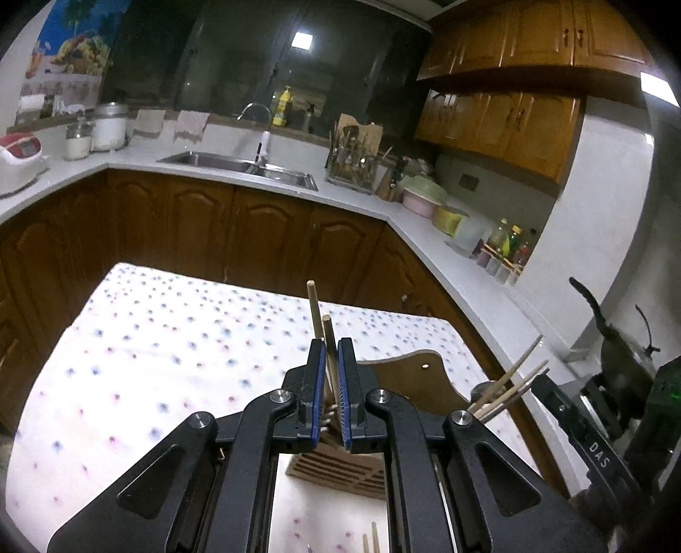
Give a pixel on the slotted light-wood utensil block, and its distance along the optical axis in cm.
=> (341, 472), 20 centimetres
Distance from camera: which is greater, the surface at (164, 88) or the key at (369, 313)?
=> not found
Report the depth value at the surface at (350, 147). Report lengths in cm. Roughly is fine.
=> 134
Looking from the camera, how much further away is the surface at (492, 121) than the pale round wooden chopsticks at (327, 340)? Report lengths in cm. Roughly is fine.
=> 74
